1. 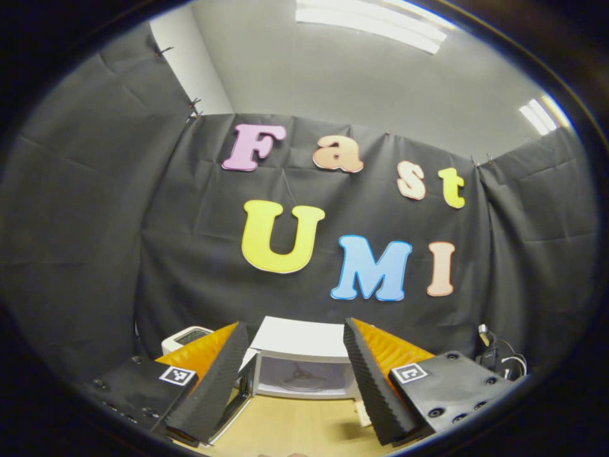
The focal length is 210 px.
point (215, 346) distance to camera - 100 millimetres
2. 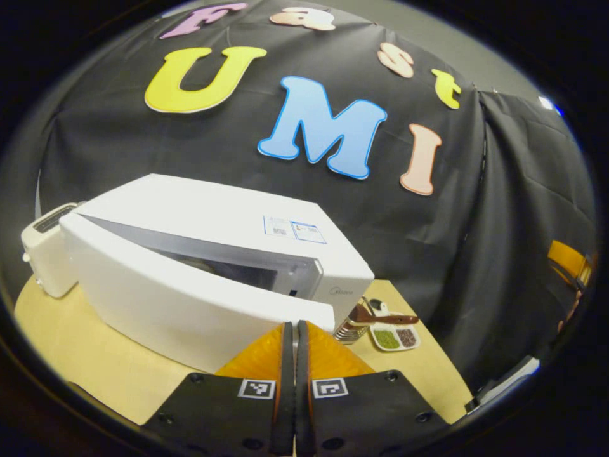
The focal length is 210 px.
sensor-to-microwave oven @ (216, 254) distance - 205 millimetres
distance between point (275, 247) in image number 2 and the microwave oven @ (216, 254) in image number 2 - 70 millimetres
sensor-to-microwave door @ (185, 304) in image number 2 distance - 122 millimetres
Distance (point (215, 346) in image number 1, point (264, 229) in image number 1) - 758 millimetres
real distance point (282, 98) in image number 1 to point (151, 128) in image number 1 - 1830 millimetres
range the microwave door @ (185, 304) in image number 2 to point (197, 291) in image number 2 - 20 millimetres
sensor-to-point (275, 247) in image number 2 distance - 236 millimetres
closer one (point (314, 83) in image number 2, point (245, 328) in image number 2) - Point (245, 328) in image number 2
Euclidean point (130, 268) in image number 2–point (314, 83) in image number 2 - 638 millimetres
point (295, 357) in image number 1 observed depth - 411 millimetres
